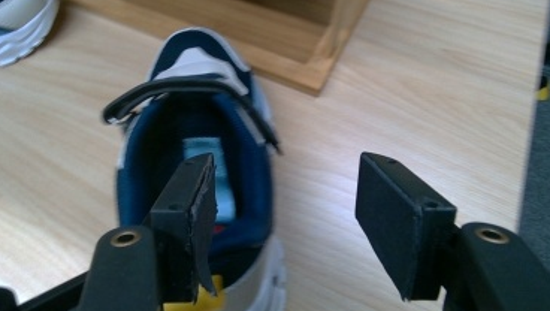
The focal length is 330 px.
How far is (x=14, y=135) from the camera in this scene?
24.7 centimetres

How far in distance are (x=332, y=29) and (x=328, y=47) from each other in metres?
0.02

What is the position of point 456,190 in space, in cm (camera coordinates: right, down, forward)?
(12.8, 2.5, 23.4)

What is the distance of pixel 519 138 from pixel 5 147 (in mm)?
398

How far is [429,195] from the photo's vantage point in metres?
0.08

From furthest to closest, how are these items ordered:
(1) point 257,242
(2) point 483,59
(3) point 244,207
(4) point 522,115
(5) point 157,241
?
(2) point 483,59 → (4) point 522,115 → (3) point 244,207 → (1) point 257,242 → (5) point 157,241

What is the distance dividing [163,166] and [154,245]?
112 mm

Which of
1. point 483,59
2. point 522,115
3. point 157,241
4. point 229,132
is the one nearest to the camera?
point 157,241

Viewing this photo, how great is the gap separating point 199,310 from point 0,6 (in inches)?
12.52

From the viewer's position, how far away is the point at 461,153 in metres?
0.25

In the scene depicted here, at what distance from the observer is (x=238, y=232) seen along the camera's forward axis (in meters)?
0.12

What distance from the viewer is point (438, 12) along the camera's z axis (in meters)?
0.32

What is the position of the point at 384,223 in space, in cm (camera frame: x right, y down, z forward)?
(2.8, 1.8, 8.6)

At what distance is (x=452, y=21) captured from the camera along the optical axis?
319mm

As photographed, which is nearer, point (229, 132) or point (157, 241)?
point (157, 241)

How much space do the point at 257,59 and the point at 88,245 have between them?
0.630 feet

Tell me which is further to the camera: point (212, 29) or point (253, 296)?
point (212, 29)

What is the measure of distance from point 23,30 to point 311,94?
0.847 feet

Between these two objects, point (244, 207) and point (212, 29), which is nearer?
point (244, 207)

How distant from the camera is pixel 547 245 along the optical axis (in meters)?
0.85

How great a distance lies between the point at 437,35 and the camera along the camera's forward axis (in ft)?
1.01

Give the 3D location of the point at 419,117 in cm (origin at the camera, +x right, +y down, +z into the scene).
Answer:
(11.5, -3.0, 26.4)

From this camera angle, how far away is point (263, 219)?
0.440ft
